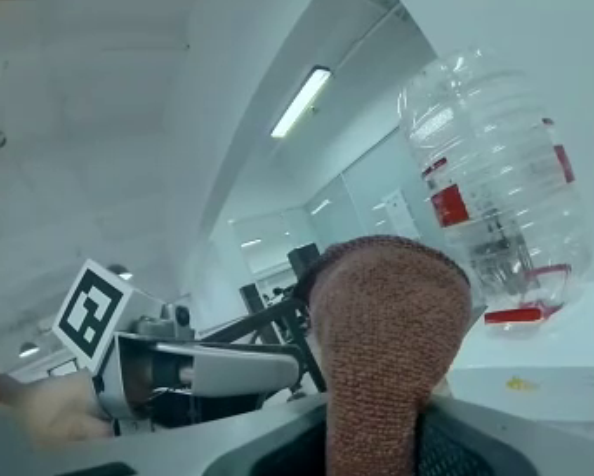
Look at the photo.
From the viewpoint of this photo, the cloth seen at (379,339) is 0.070 meters away.
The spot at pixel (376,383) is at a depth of 0.067 meters.
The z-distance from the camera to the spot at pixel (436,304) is 0.072 meters.
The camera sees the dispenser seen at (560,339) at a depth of 0.240 meters.
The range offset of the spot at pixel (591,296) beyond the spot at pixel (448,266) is 0.192 meters.
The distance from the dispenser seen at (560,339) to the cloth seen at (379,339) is 0.411 meters.
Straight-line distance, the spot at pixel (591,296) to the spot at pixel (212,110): 2.290 meters.
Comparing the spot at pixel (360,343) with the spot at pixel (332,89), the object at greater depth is the spot at pixel (332,89).
